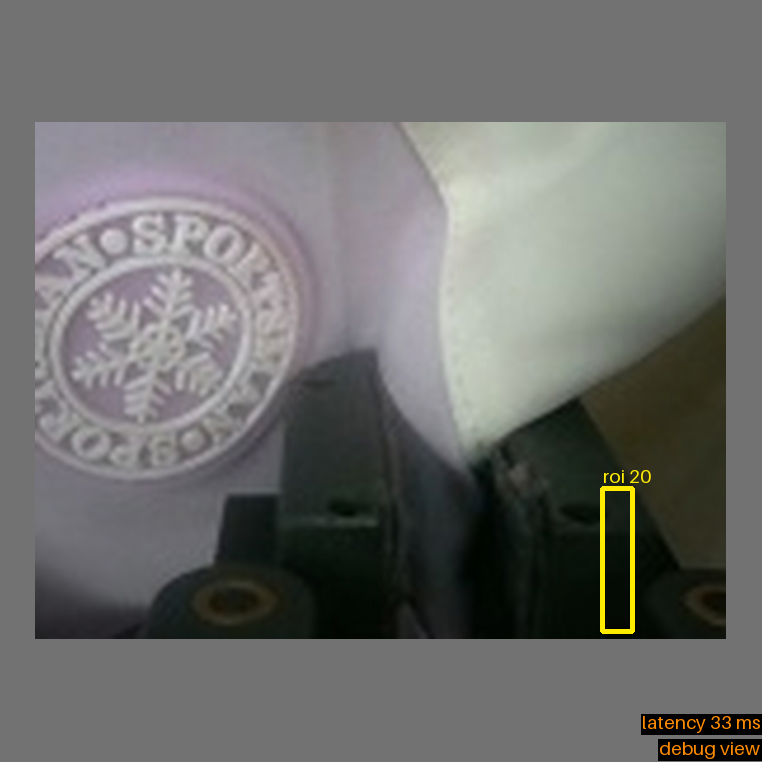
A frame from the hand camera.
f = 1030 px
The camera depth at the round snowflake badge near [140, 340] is 0.08 m.
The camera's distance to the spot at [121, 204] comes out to 0.08 m.
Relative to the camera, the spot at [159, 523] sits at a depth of 0.09 m.
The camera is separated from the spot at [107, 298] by 0.08 m.
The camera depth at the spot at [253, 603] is 0.07 m.
